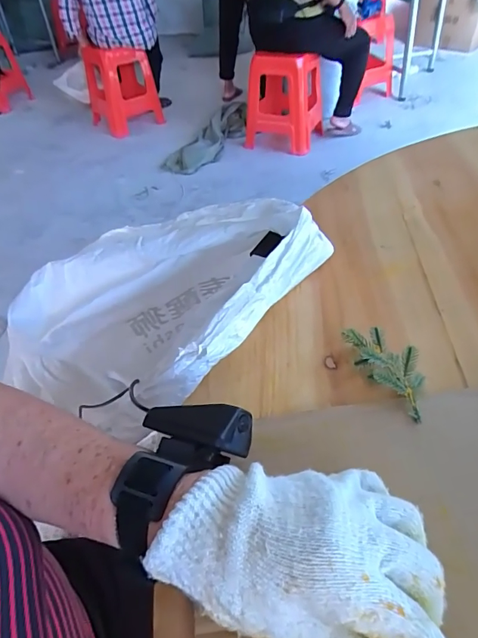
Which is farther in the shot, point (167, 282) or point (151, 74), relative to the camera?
point (151, 74)

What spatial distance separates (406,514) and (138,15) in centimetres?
267.5

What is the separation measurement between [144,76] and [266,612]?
284.5 centimetres

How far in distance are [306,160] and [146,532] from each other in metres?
2.376

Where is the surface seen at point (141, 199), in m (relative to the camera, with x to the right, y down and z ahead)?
(-0.466, -0.572, 2.068)

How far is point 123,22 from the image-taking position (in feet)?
7.408

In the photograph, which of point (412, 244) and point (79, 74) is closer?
point (412, 244)

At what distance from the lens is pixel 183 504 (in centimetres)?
21.4

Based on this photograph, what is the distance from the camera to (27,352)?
0.560 meters

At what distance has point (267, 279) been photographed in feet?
1.188

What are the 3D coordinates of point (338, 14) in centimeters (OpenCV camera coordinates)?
(45.7, -139.3, 197.8)

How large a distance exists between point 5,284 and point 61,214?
0.378m

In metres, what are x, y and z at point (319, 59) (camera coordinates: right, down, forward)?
(0.394, -1.275, 2.123)

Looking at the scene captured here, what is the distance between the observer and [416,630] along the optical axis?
183 millimetres

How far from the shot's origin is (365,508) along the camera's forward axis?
0.217 metres

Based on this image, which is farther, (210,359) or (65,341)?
(65,341)

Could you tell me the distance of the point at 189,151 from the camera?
2.257 metres

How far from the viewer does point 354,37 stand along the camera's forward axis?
2.097 m

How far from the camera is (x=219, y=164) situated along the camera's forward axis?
2.277m

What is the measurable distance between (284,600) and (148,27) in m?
2.837

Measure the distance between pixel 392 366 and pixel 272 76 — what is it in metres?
2.217

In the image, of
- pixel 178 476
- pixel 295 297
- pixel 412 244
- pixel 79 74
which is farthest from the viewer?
pixel 79 74

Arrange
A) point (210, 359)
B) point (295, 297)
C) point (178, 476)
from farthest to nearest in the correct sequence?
point (295, 297) > point (210, 359) > point (178, 476)
